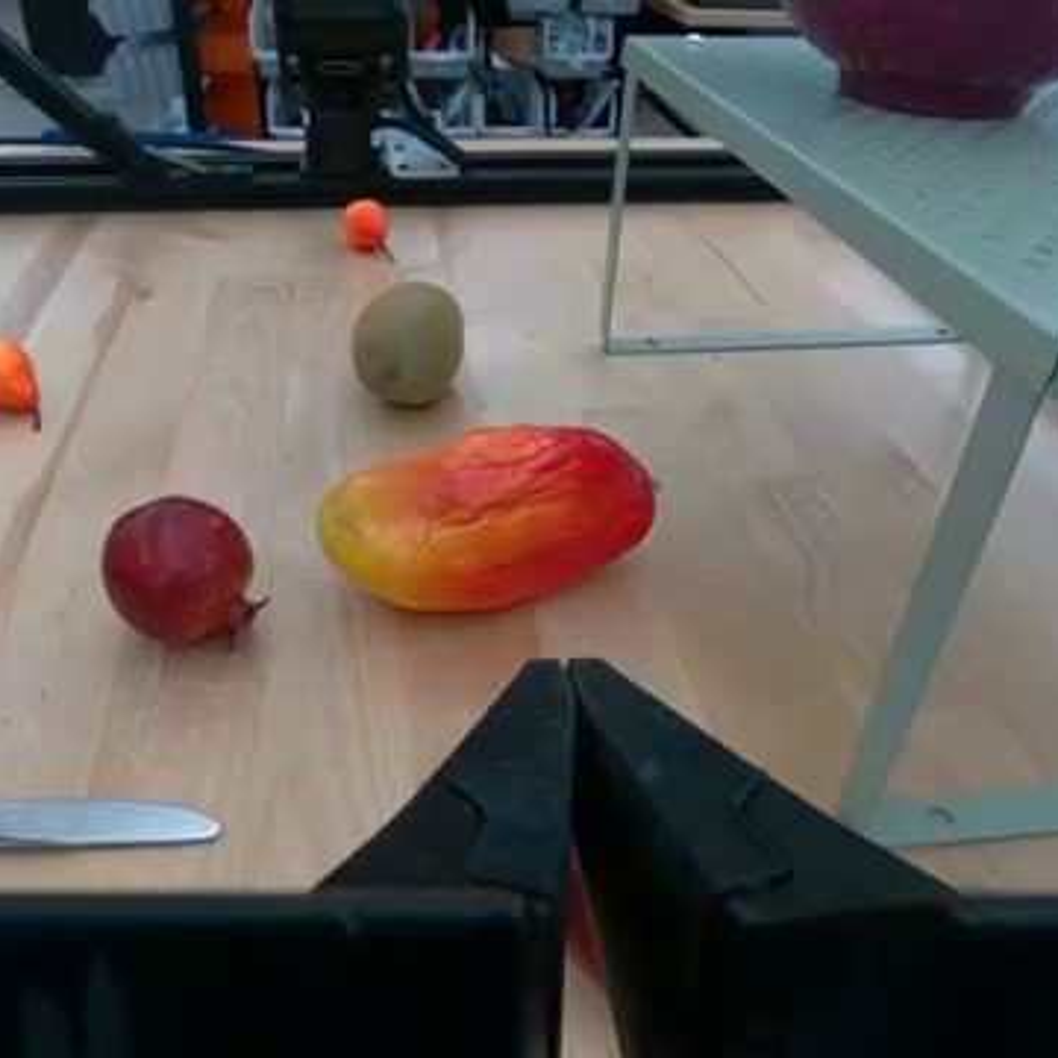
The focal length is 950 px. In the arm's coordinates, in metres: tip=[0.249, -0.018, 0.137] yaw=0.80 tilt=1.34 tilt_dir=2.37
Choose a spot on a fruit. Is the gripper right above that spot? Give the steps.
Fruit: pixel (486, 518)
Spot straight below the gripper: below the image
Error right in the image ≈ -0.006 m
Error up in the image ≈ 0.187 m
Image right, in the arm's axes = (cos(yaw), sin(yaw)) = (cos(0.80), sin(0.80)) = (0.697, 0.717)
Image up, in the arm's axes = (-sin(yaw), cos(yaw)) = (-0.717, 0.697)
Move = error right × image right + error up × image up = -0.006 × (0.697, 0.717) + 0.187 × (-0.717, 0.697) = (-0.138, 0.126) m
Goal = tip + move = (0.249, -0.018) + (-0.138, 0.126) = (0.111, 0.108) m
Length of the move = √((-0.138)² + 0.126²) = 0.187 m
Lined up (within 0.02 m)? 0.187 ≥ 0.02, so no
